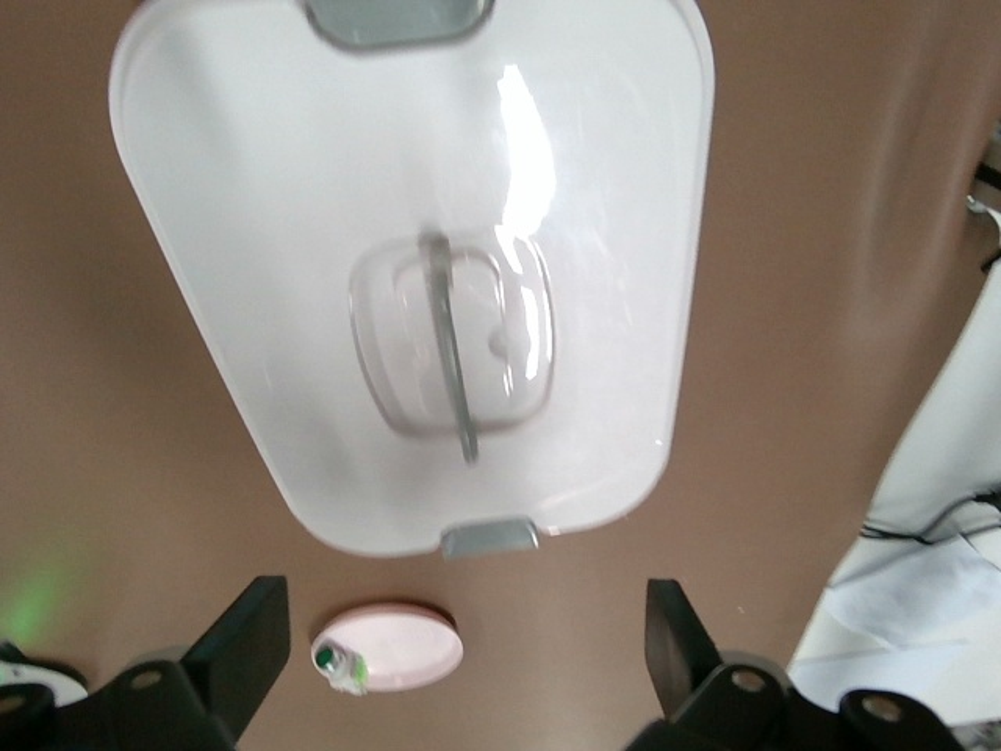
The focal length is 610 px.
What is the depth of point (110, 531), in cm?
57.9
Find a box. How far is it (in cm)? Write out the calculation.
Location: (282, 235)
Edge pixels: (175, 279), (692, 279)
Size in the image = 692 - 175 = 517 px
Physical size ≈ 23.6 cm
Depth = focal length · physical size / size in the image = 610 · 23.6 / 517 = 27.8 cm
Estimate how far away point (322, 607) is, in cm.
70.1
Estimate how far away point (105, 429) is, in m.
0.50
